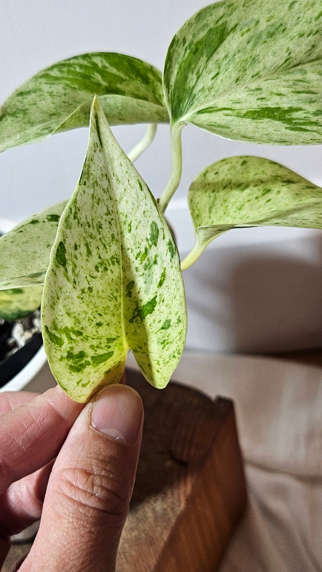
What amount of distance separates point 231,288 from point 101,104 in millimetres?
407

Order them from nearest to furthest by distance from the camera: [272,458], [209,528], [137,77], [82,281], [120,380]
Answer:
[82,281] < [120,380] < [137,77] < [209,528] < [272,458]

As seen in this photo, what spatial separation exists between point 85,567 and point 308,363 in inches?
21.6

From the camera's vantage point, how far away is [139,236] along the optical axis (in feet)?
0.94

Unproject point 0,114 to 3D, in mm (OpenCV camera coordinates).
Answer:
(-83, -89, 414)

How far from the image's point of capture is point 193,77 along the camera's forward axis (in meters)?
0.39

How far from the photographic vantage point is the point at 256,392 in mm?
824

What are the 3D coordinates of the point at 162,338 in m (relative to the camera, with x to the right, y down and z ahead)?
(0.00, 0.02, 0.30)

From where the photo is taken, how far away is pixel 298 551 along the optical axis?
685mm

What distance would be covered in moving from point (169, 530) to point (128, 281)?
336 millimetres

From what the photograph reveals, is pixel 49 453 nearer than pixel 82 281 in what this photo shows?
No

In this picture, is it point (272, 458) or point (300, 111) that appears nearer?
point (300, 111)

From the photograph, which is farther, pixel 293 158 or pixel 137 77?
pixel 293 158

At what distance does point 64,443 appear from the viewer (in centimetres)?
38

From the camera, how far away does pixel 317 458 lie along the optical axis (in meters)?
0.74

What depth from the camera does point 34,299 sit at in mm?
550

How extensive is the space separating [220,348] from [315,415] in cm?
14

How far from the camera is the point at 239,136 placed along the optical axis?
37 cm

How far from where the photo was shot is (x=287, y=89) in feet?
1.23

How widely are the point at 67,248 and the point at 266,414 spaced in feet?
1.84

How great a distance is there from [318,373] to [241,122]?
0.49m

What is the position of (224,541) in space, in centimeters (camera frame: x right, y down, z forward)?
(5, 22, 69)

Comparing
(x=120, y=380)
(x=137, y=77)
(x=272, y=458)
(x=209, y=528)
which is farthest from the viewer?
(x=272, y=458)
